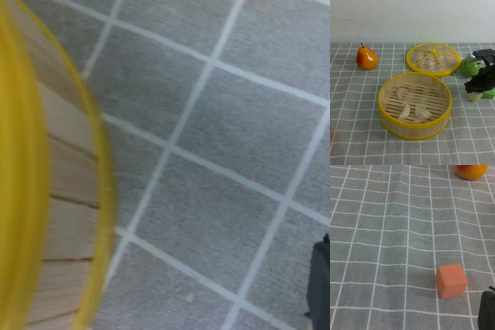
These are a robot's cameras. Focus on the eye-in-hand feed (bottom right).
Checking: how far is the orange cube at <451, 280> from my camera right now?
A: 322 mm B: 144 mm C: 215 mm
A
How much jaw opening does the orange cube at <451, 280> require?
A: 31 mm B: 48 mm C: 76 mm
B
